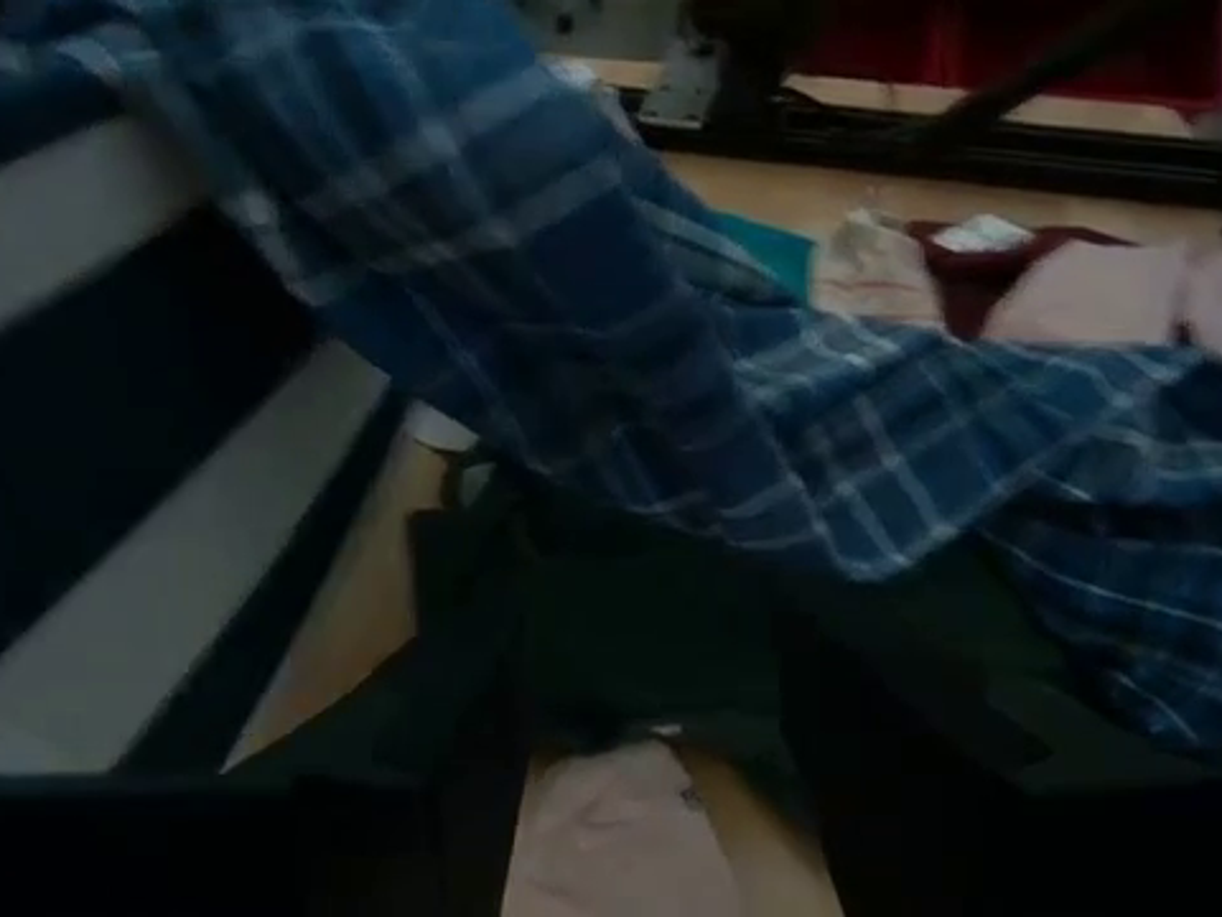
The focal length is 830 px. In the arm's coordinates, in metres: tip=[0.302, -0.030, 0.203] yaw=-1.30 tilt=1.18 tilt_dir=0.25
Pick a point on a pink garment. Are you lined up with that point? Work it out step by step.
Pink garment: at (617, 854)
Spot straight below the gripper: below the picture
Error right in the picture ≈ 0.007 m
Error up in the picture ≈ 0.047 m
Picture right, in the arm's axes = (cos(yaw), sin(yaw)) = (cos(-1.30), sin(-1.30)) = (0.267, -0.964)
Picture up, in the arm's axes = (-sin(yaw), cos(yaw)) = (0.964, 0.267)
Move = error right × picture right + error up × picture up = 0.007 × (0.267, -0.964) + 0.047 × (0.964, 0.267) = (0.047, 0.006) m
New position = tip + move = (0.302, -0.030) + (0.047, 0.006) = (0.349, -0.024) m
Distance to move = √(0.047² + 0.006²) = 0.047 m
Lined up (within 0.02 m)? 0.047 ≥ 0.02, so no
